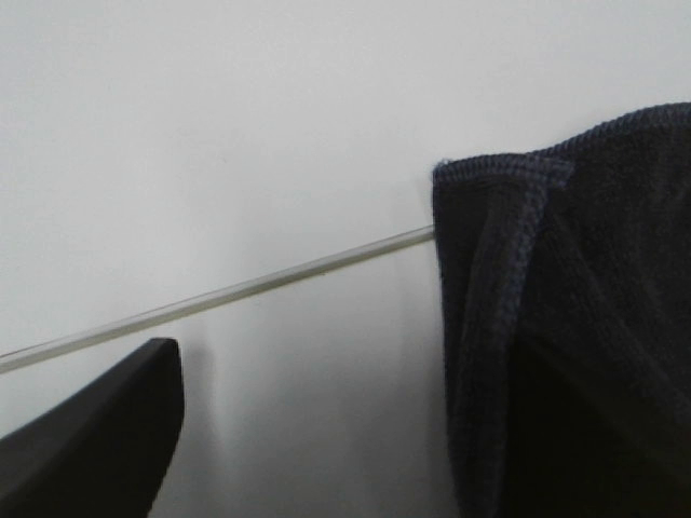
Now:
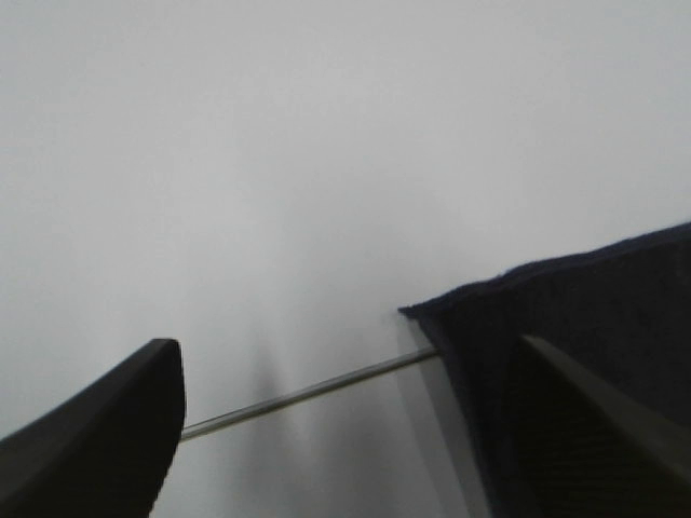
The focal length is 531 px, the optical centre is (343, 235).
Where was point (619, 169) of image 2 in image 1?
[543, 66]
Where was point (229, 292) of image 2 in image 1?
[47, 208]
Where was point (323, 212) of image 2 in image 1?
[181, 112]
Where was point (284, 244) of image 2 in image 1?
[127, 150]
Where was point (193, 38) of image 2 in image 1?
out of view
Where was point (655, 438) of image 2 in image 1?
on the gripper
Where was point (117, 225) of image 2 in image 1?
out of view
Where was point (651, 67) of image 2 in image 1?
out of view
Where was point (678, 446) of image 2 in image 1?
on the gripper
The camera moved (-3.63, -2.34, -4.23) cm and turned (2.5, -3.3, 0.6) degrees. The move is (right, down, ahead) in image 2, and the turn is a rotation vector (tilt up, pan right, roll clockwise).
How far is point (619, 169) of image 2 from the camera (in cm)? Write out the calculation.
Match in image 1: (543, 66)
Lens distortion: small
Corrected for the turn = (543, 66) rotated by (-2.5, 3.3, -0.6) degrees = (574, 85)
Shift in y = 85 - 169 = -84 px
Pixels from centre = 85 - 235 = -150 px
Depth = (focal length × move down - pixels from centre × move ahead) / shift = (531 × (-2.34) - (-150) × (-4.23)) / (-84) = (-1242.54 - 634.5) / (-84) = -1877.04 / (-84) = 22.3 cm
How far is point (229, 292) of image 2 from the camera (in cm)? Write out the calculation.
Match in image 1: (47, 208)
Lens distortion: small
Corrected for the turn = (47, 208) rotated by (-2.5, 3.3, -0.6) degrees = (86, 235)
Shift in x = 86 - 229 = -143 px
Pixels from centre = 86 - 343 = -257 px
Depth = (focal length × move right - pixels from centre × move ahead) / shift = (531 × (-3.63) - (-257) × (-4.23)) / (-143) = (-1927.53 - 1087.11) / (-143) = -3014.64 / (-143) = 21.1 cm
